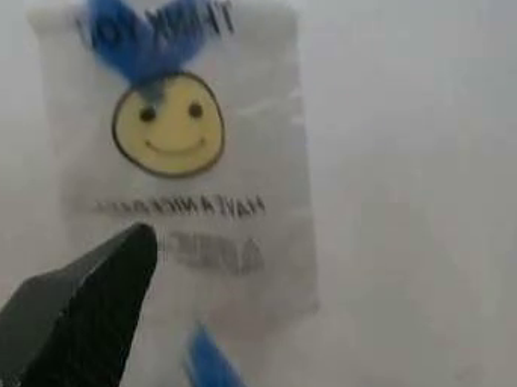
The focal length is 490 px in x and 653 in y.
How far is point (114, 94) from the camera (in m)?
0.531
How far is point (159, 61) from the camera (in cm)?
52.1
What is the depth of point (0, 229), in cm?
58.7
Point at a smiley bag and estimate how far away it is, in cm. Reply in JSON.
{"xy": [170, 61], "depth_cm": 52.0}
